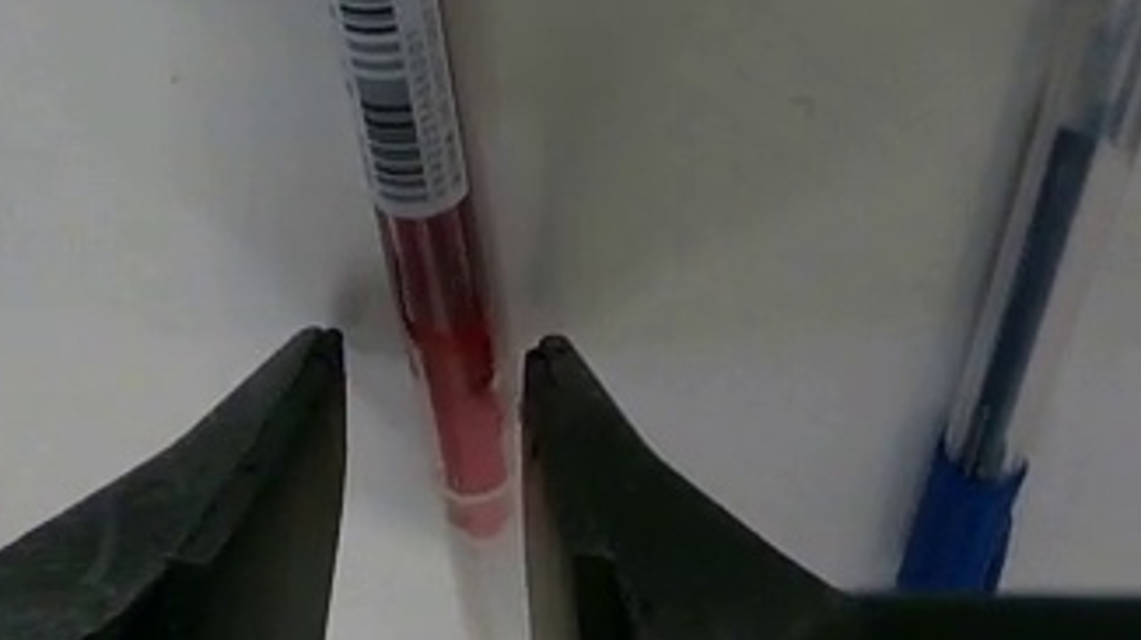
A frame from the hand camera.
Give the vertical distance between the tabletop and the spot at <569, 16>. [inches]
0.0

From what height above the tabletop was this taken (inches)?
4.0

